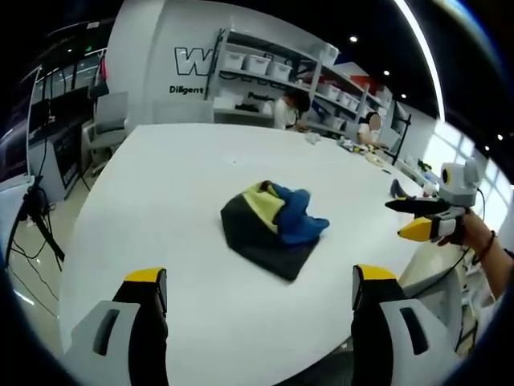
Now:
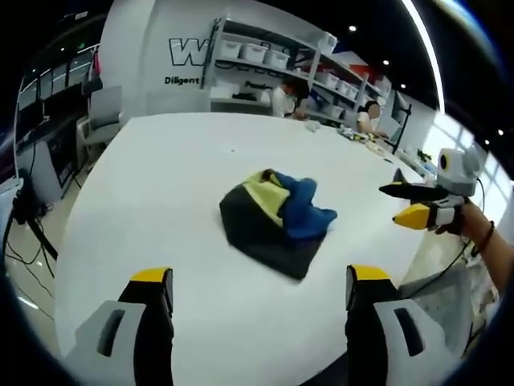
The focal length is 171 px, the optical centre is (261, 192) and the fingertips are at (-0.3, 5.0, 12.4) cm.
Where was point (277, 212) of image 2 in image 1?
[272, 220]
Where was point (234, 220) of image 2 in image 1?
[234, 226]
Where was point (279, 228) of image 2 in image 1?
[273, 234]
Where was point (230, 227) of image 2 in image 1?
[230, 232]
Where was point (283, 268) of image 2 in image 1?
[277, 270]
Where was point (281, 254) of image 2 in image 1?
[276, 257]
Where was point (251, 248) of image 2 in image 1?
[249, 252]
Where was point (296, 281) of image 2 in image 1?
[288, 282]
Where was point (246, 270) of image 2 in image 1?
[243, 273]
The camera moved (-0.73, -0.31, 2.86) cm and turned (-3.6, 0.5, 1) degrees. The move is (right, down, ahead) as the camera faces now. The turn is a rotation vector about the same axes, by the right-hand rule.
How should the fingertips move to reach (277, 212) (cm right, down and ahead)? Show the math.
In image 1: (272, 220)
Lens distortion: small
Without the rotation = (272, 220) rotated by (3.6, -0.5, -1) degrees = (271, 209)
Shift in x = 271 - 277 = -6 px, too small to triangulate
Depth by eye ≈ 29.2 cm
Right of the camera = (x - centre x) · depth / focal length = (277 - 261) · 29.2 / 171 = 2.7 cm
Down from the camera = (y - centre y) · depth / focal length = (212 - 192) · 29.2 / 171 = 3.4 cm
From the fingertips = (right, down, depth) - fingertips = (2.7, 3.4, 29.2) - (-0.3, 5.0, 12.4) = (3.0, -1.6, 16.8) cm
Is that point where the fingertips would close? no
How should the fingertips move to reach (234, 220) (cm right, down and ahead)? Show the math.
In image 1: (234, 226)
Lens distortion: small
Without the rotation = (234, 226) rotated by (3.6, -0.5, -1) degrees = (233, 215)
Shift in y = 215 - 220 = -5 px, too small to triangulate
Depth by eye ≈ 28.0 cm
Right of the camera = (x - centre x) · depth / focal length = (234 - 261) · 28.0 / 171 = -4.4 cm
Down from the camera = (y - centre y) · depth / focal length = (220 - 192) · 28.0 / 171 = 4.6 cm
From the fingertips = (right, down, depth) - fingertips = (-4.4, 4.6, 28.0) - (-0.3, 5.0, 12.4) = (-4.1, -0.4, 15.6) cm
Is that point where the fingertips would close? no
